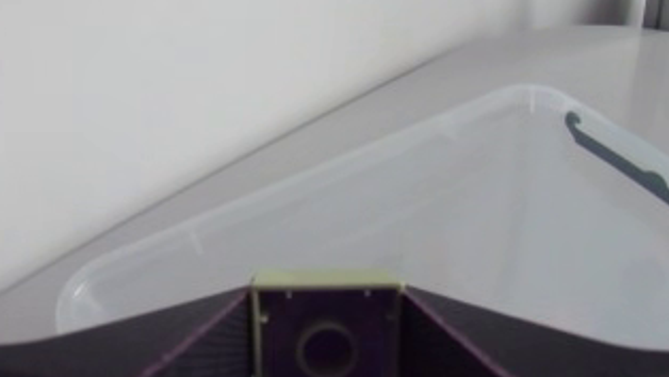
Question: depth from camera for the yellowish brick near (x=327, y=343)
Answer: ~100 mm

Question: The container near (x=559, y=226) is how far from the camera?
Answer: ~277 mm

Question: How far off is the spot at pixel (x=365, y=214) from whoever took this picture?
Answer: ~244 mm

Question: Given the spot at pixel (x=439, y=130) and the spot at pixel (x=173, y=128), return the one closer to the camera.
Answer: the spot at pixel (x=439, y=130)

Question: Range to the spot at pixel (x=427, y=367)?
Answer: ~82 mm

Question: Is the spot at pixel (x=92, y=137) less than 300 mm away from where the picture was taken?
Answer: no

